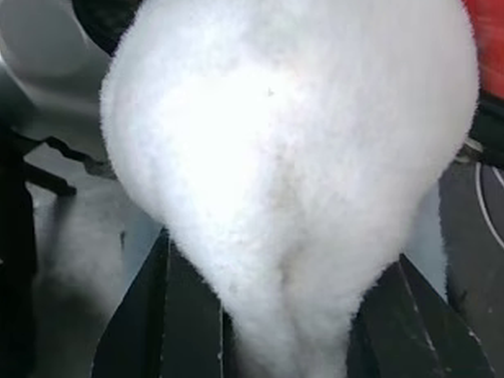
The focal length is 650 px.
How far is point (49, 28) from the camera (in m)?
0.37
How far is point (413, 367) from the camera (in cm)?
6.2
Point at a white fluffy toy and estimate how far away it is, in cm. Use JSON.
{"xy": [290, 90], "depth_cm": 6.2}
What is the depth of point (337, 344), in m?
0.07
